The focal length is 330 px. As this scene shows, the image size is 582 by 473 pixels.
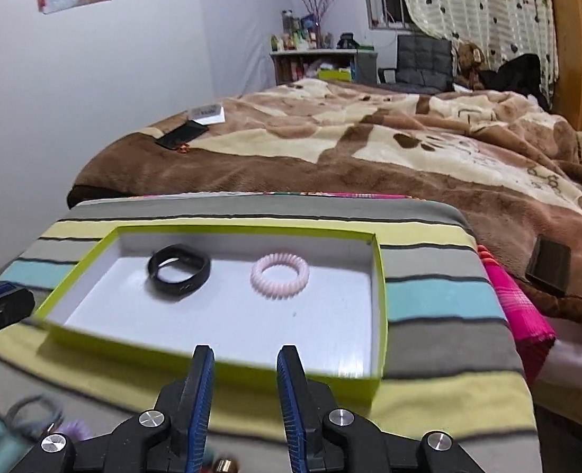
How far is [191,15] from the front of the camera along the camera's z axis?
5.375 feet

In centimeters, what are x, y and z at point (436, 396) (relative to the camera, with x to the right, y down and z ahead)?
(10.0, 10.1, 18.1)

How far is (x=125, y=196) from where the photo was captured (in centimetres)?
73.5

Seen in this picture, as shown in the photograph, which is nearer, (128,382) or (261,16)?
(128,382)

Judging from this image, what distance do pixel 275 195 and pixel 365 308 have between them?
8.40 inches

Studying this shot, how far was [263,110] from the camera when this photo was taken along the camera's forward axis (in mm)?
1064

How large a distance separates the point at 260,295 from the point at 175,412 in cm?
19.9

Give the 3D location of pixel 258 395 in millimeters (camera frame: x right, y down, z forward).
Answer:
(-19, 102, 193)

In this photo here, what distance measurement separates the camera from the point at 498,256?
41.3cm

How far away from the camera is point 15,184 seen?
108.7 centimetres

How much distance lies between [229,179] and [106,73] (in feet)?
4.242

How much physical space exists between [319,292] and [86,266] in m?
0.230

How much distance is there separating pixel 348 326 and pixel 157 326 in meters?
0.155

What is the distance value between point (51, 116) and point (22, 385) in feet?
4.888

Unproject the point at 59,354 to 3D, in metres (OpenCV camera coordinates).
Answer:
(-0.198, 0.098, 0.215)

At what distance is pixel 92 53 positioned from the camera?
122.5 centimetres

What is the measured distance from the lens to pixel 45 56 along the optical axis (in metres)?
1.019

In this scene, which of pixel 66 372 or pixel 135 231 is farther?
pixel 135 231

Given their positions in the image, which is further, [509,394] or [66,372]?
[66,372]

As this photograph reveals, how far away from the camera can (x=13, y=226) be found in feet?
3.661

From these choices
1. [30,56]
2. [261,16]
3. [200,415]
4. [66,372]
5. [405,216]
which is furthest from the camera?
[261,16]

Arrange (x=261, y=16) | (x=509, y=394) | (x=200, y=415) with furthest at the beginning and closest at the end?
(x=261, y=16) > (x=509, y=394) > (x=200, y=415)

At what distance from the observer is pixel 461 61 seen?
1.854 metres
